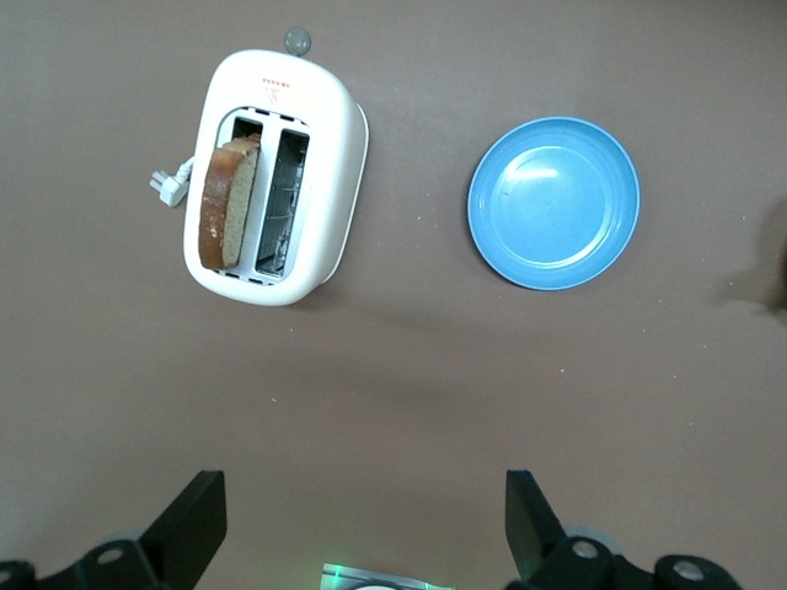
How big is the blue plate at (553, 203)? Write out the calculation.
Actual span ~ 19.9 cm
Edges: (553, 117), (553, 289)
Apparent span = 289 - 117 = 172 px
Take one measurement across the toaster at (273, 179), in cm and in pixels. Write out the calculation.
Actual span ~ 21.6 cm
Edges: (247, 301), (301, 57)
Apparent span = sqrt((301 - 247)**2 + (301 - 57)**2) = 250 px
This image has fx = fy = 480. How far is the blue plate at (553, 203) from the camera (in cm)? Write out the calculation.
Depth = focal length * actual span / apparent span = 480 * 19.9 / 172 = 55.5 cm
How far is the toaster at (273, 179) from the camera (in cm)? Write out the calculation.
Depth = focal length * actual span / apparent span = 480 * 21.6 / 250 = 41.5 cm
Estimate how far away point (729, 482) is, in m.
0.650
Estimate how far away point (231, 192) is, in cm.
36.3
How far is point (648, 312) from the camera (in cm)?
60.2
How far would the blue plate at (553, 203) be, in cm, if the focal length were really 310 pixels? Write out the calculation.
Depth = focal length * actual span / apparent span = 310 * 19.9 / 172 = 35.9 cm
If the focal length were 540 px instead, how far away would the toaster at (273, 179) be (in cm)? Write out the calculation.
Depth = focal length * actual span / apparent span = 540 * 21.6 / 250 = 46.7 cm
